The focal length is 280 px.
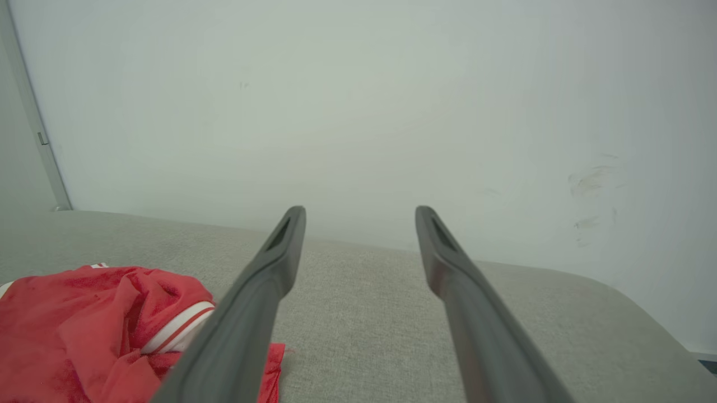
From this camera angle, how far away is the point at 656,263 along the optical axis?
0.573 meters

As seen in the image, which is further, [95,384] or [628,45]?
[628,45]

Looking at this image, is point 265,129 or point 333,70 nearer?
point 333,70

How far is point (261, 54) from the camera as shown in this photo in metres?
0.568

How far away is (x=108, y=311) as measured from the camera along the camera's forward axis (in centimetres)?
20.5

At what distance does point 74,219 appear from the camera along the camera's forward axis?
1.661 feet

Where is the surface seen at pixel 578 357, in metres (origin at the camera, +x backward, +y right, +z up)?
(-0.272, 0.228, -0.164)

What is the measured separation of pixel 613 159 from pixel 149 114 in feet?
3.386

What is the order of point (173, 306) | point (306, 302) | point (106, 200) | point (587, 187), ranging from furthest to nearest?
1. point (106, 200)
2. point (587, 187)
3. point (306, 302)
4. point (173, 306)

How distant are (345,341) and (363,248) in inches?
8.09

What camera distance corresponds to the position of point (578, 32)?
0.465 meters

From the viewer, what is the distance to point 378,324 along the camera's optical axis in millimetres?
295

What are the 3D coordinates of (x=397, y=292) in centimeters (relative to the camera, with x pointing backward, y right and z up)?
(-34.8, 5.2, -11.9)

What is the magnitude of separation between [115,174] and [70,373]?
738mm

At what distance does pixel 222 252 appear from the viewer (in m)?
0.412

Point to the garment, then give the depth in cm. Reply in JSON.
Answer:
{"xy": [84, 331], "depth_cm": 18.8}

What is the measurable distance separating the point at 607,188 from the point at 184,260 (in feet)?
2.554

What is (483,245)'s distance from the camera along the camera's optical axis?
0.625 metres
